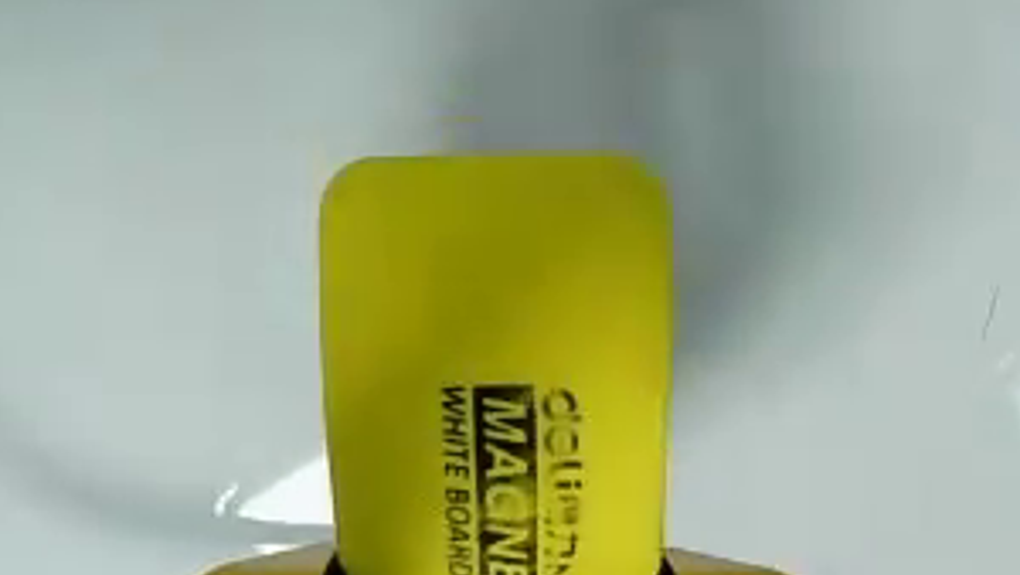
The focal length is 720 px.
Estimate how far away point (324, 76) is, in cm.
16.7
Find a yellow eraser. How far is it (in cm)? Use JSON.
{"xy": [494, 284], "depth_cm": 9.0}
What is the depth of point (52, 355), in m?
0.168
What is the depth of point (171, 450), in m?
0.170
